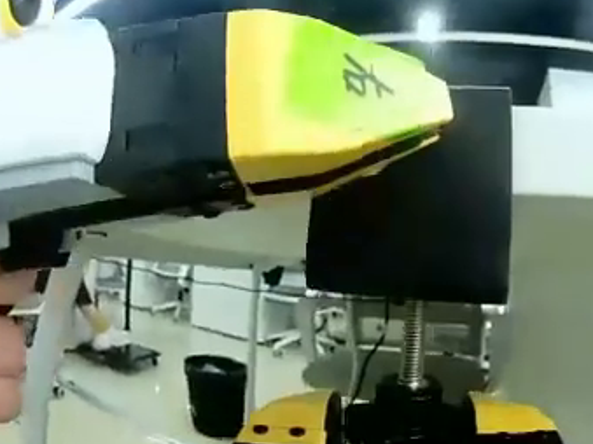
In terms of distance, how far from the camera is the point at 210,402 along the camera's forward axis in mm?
1260

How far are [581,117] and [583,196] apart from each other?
0.80 inches

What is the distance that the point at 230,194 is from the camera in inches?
2.75

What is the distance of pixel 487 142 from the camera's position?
74mm

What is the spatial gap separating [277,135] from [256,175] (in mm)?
10

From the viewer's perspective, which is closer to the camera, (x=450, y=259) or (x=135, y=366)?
(x=450, y=259)

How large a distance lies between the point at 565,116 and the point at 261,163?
0.072m

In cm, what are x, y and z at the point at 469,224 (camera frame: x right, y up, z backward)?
(3.7, -0.1, -7.4)

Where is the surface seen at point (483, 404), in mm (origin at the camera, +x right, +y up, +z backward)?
(49, -53, -85)

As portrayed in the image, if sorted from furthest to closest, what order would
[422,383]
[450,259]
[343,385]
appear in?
[343,385], [422,383], [450,259]

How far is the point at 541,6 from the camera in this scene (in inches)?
84.01

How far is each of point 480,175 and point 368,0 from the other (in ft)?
10.852

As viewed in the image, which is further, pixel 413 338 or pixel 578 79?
pixel 578 79

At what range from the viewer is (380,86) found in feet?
0.200

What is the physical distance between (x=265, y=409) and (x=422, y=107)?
3.48 inches

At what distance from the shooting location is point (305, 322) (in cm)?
106.3

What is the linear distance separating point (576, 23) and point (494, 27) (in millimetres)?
761

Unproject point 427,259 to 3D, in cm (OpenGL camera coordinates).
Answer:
(2.9, -0.8, -7.7)

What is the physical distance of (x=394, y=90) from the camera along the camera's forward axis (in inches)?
2.45

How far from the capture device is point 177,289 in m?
3.562

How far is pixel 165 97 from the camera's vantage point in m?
0.051

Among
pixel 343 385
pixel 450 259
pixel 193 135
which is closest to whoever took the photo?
pixel 193 135

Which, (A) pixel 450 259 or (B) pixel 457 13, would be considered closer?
(A) pixel 450 259
